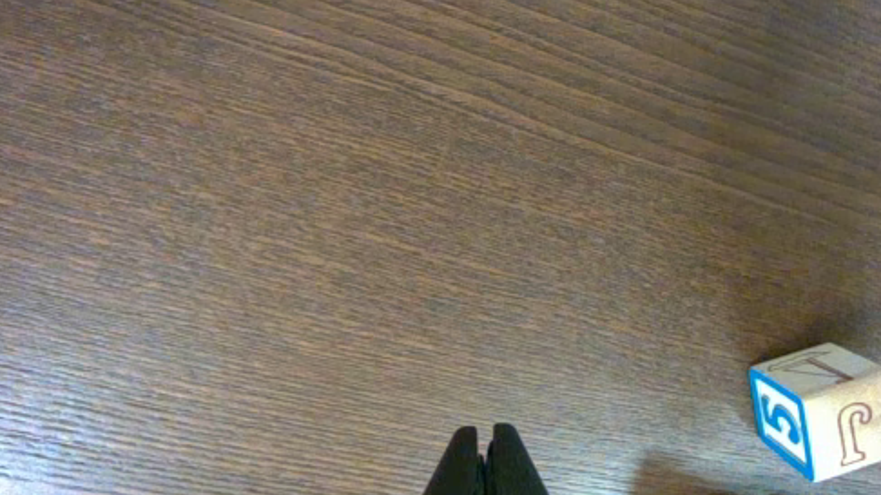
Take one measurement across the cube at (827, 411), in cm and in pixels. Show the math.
True size: about 4.0 cm
Edges: (809, 348), (844, 472)
Size in pixels = sqrt((844 - 809)^2 + (472 - 348)^2) = 129 px
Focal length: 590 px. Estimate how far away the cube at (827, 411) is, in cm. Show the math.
Depth = focal length * true size / size in pixels = 590 * 4.0 / 129 = 18.3 cm
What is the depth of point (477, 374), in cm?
19.4
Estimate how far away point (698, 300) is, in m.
0.20
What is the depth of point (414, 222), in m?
0.18
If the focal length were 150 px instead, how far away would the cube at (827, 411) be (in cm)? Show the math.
Depth = focal length * true size / size in pixels = 150 * 4.0 / 129 = 4.7 cm
